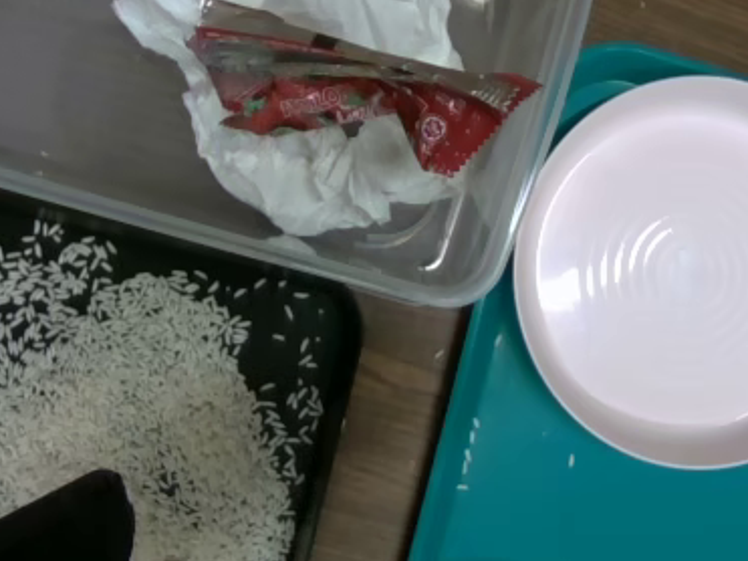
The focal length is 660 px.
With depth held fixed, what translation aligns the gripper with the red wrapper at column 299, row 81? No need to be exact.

6 centimeters to the left / 3 centimeters up

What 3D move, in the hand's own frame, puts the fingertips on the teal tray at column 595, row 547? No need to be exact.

7 centimeters to the right / 19 centimeters down / 16 centimeters forward

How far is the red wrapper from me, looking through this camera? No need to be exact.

25 centimeters

